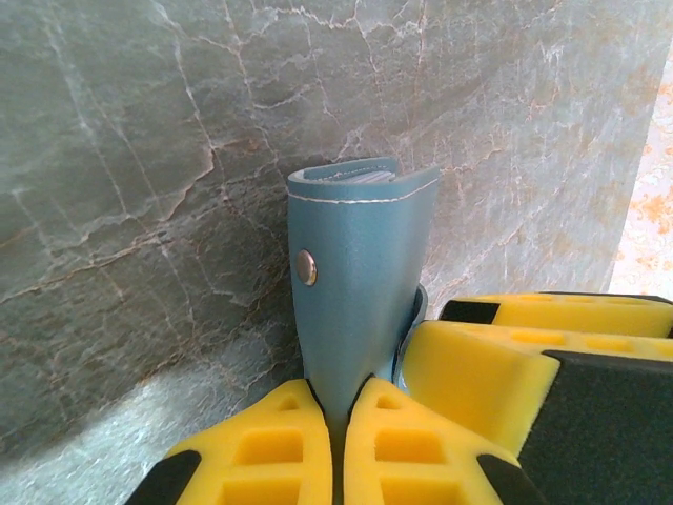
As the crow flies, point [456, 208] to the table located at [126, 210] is 0.139 metres.
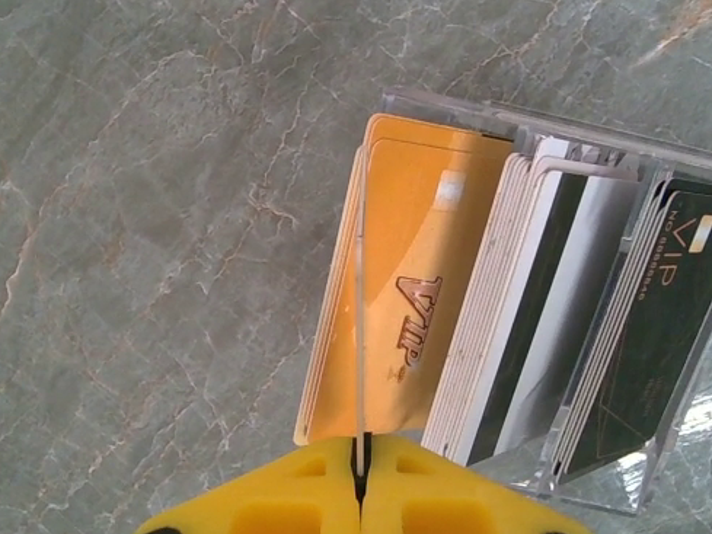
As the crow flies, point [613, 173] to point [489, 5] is 0.075 metres.
